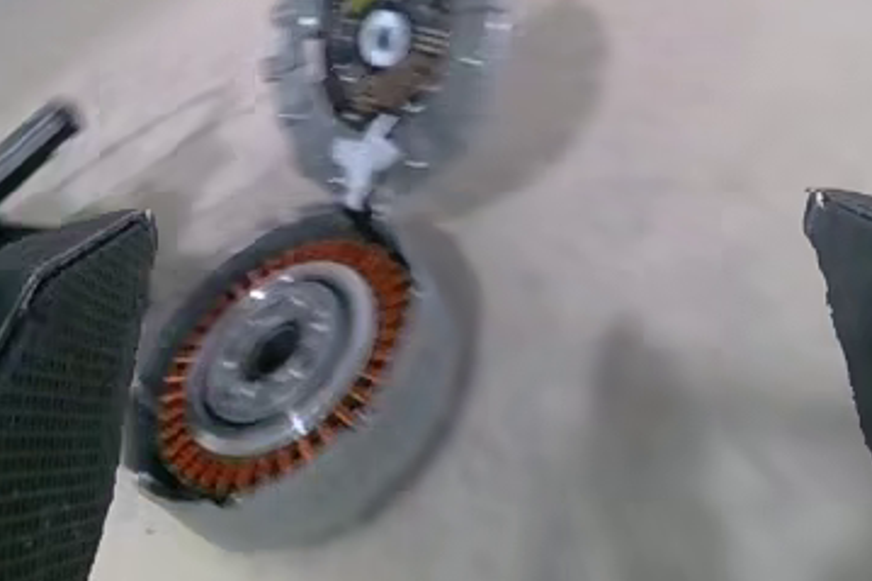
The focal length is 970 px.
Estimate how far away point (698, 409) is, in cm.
20.3
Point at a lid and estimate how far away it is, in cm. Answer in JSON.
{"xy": [392, 13], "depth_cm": 26.9}
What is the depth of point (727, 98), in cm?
26.1
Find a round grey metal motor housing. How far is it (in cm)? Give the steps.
Pixel: (290, 482)
Edge pixels: (166, 507), (434, 267)
Apparent span = √((434 − 166)² + (507 − 267)²) = 360 px
Physical span ≈ 8.6 cm
Distance from the camera = focal length × physical span / apparent span = 970 × 8.6 / 360 = 23.2 cm
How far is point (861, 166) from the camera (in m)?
0.223
